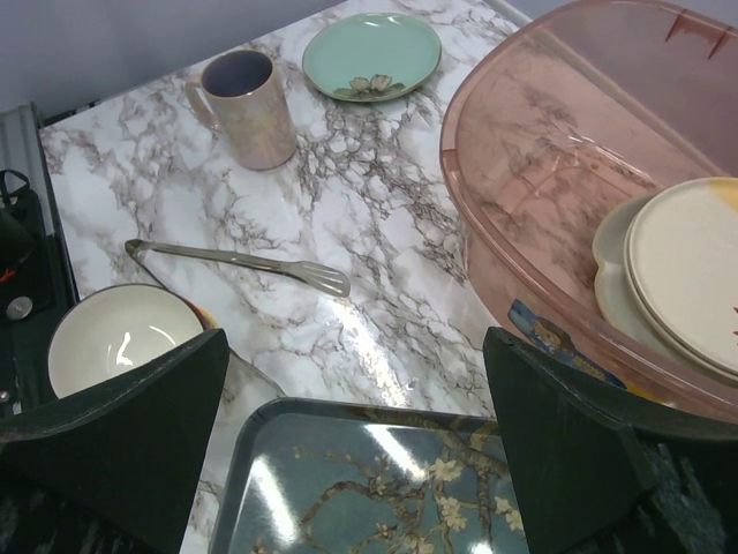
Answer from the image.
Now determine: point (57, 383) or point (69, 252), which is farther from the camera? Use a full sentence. Comparing how far point (57, 383) and point (69, 252) are from the camera, the farther is point (69, 252).
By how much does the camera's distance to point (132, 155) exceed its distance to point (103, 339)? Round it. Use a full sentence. Point (132, 155) sits deeper in the scene than point (103, 339), by 0.28 m.
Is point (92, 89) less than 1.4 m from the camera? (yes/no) yes
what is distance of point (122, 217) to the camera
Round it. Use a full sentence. By my estimate, point (122, 217) is 0.57 m from the camera.
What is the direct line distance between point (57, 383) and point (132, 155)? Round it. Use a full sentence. The estimated distance from point (132, 155) to point (57, 383) is 0.40 m.
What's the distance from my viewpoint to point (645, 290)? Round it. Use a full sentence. The scene depth at point (645, 290) is 0.39 m.
